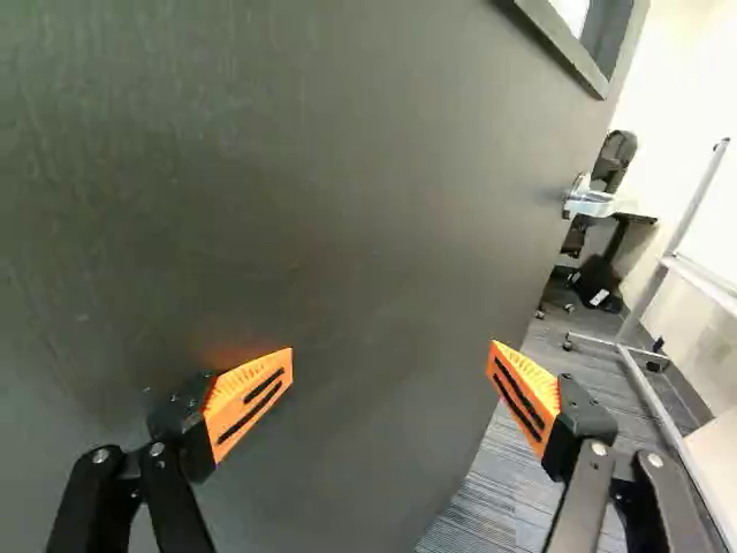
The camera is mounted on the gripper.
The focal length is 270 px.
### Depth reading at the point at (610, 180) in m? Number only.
1.66

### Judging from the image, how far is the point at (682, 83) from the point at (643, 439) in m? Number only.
2.72

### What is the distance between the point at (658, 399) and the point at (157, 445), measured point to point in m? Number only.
1.91

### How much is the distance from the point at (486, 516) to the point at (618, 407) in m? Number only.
0.97

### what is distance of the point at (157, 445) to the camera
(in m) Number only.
0.10

